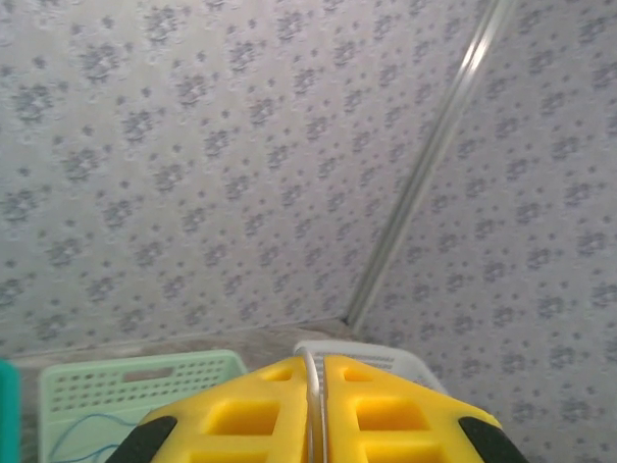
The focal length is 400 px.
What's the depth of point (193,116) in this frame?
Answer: Point (193,116) appears at a camera distance of 22.2 in.
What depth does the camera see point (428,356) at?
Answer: The distance from the camera to point (428,356) is 34.6 in.
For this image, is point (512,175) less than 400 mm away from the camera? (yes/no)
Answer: no
